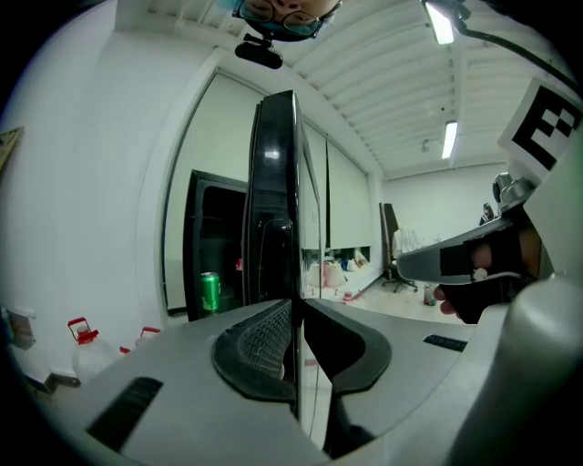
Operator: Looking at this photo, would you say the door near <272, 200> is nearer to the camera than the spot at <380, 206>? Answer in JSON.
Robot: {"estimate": true}
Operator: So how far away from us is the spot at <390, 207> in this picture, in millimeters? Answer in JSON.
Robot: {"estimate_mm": 3035}
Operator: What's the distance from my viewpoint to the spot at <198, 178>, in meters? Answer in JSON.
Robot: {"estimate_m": 0.246}
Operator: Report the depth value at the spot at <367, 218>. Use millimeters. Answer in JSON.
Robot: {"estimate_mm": 2971}
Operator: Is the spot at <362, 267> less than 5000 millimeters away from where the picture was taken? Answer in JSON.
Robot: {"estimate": true}
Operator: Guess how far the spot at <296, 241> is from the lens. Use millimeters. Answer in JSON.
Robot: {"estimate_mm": 110}
